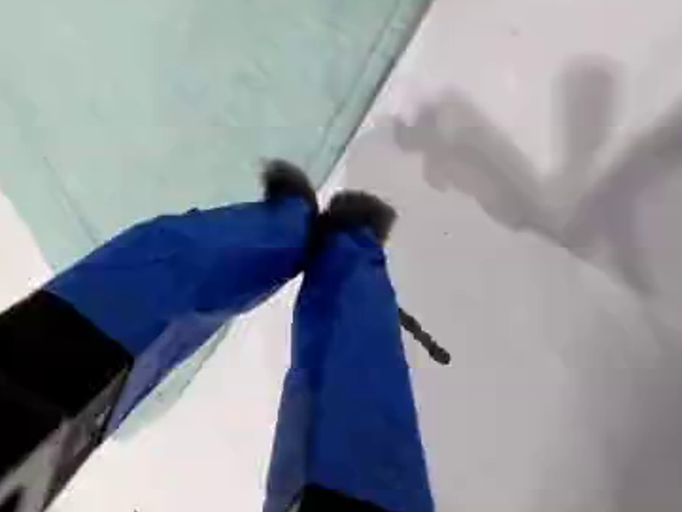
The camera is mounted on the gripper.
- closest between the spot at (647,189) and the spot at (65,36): The spot at (647,189).
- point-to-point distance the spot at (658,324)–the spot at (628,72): 4.2 centimeters.
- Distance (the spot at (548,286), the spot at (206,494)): 12.9 centimeters.
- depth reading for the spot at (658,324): 15.8 centimeters.
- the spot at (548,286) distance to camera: 17.1 centimeters.
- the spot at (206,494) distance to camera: 25.5 centimeters.
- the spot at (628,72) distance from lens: 15.6 centimeters.
